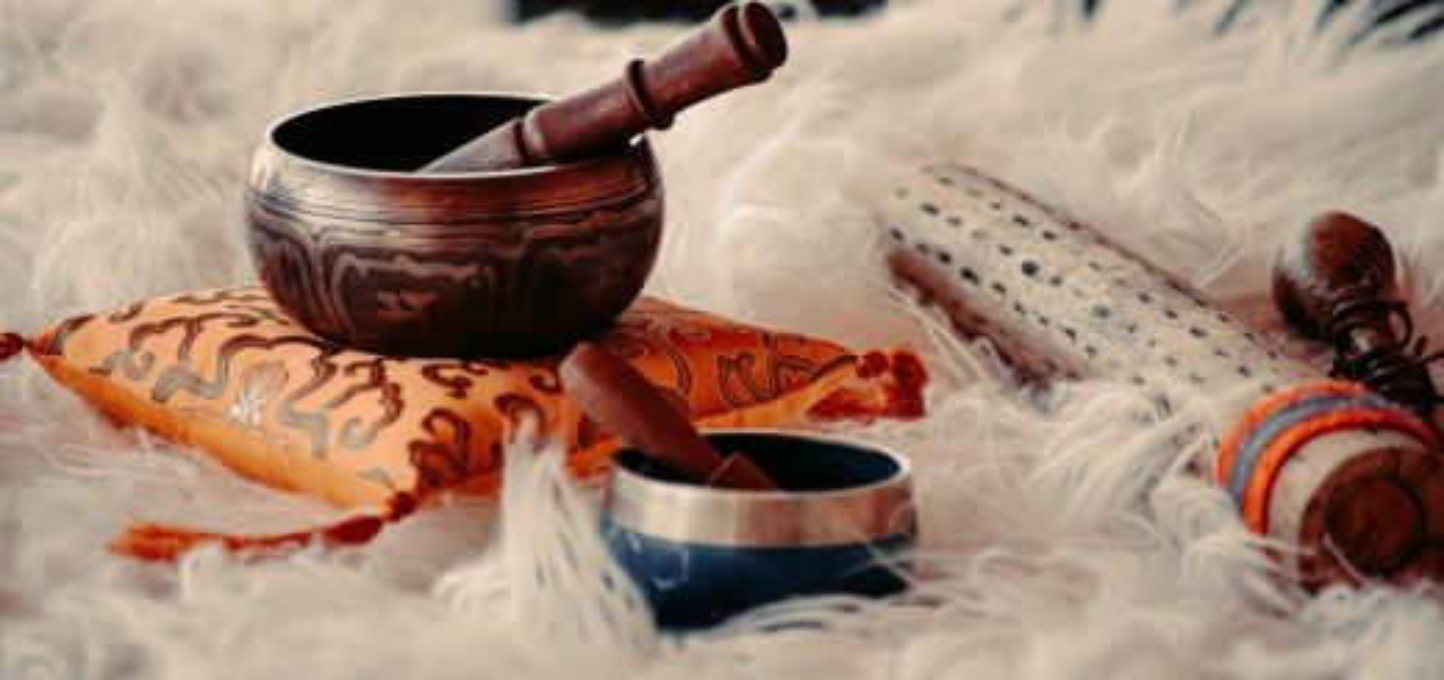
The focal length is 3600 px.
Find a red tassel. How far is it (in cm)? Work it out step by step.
Position in the image: (881, 389)
Endpoints: (812, 414), (926, 373)
Size in pixels = √((926 - 812)² + (414 - 373)²) = 121 px
Actual size ≈ 3.7 cm
Distance from the camera = focal length × actual size / size in pixels = 3600 × 3.7 / 121 = 110.1 cm
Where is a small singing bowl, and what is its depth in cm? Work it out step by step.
Position in the image: (445, 228)
Endpoints: (245, 206), (656, 251)
Size in pixels = √((656 - 245)² + (251 - 206)²) = 413 px
Actual size ≈ 11.8 cm
Distance from the camera = focal length × actual size / size in pixels = 3600 × 11.8 / 413 = 102.9 cm
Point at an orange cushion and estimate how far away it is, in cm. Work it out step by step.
Position in the image: (431, 403)
Endpoints: (31, 353), (914, 395)
Size in pixels = √((914 - 31)² + (395 - 353)²) = 884 px
Actual size ≈ 25.7 cm
Distance from the camera = focal length × actual size / size in pixels = 3600 × 25.7 / 884 = 104.7 cm
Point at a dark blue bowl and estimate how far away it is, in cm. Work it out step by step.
Position in the image: (762, 528)
Endpoints: (609, 545), (912, 509)
Size in pixels = √((912 - 609)² + (545 - 509)²) = 305 px
Actual size ≈ 7.7 cm
Distance from the camera = focal length × actual size / size in pixels = 3600 × 7.7 / 305 = 90.9 cm
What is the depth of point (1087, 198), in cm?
125.9
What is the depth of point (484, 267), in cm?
101.4
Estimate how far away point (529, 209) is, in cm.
101.2
